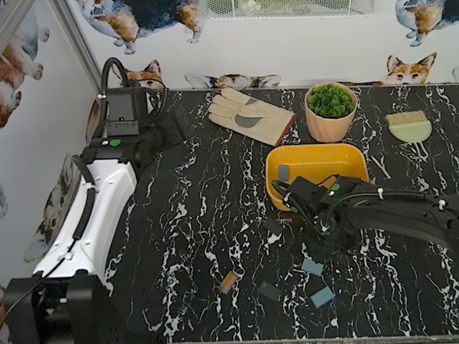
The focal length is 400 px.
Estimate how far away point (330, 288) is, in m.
0.853
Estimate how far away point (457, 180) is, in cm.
102.8
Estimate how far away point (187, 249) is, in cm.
91.6
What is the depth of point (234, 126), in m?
1.140
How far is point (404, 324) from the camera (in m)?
0.814
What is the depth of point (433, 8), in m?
1.085
